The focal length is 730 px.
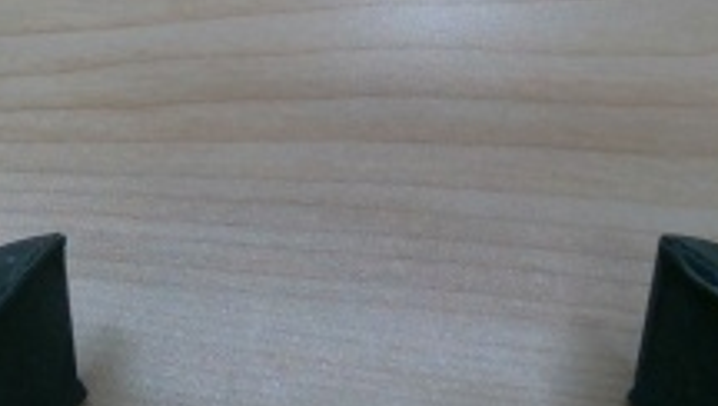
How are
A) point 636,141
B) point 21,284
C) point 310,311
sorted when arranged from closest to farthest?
1. point 21,284
2. point 310,311
3. point 636,141

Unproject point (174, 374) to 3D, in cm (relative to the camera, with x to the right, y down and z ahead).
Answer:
(-2.7, 2.5, 10.1)

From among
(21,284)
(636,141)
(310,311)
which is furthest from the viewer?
(636,141)

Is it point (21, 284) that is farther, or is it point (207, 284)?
point (207, 284)

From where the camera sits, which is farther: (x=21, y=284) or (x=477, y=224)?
(x=477, y=224)

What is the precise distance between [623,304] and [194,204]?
2.70 inches

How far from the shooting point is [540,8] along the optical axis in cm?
14.4

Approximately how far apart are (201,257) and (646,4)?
9.9 cm

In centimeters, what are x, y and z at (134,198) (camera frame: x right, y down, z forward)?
(-3.7, -0.1, 11.6)

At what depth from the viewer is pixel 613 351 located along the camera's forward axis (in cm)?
10.9

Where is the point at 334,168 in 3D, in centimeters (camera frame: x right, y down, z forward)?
(-0.4, -0.6, 12.2)

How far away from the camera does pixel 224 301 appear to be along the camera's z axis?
10.8 cm

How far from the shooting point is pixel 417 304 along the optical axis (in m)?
0.110

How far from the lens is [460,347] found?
0.107m

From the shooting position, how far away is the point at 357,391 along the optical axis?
103mm

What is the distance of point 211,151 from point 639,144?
0.073 metres

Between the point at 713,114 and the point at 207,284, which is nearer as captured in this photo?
the point at 207,284

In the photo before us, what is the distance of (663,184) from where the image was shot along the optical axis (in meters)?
0.125

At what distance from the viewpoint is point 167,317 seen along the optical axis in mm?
106

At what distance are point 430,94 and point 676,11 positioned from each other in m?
0.054

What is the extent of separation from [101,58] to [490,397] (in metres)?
0.089

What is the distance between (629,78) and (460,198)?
4.2 cm

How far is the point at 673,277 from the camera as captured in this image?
0.278 feet
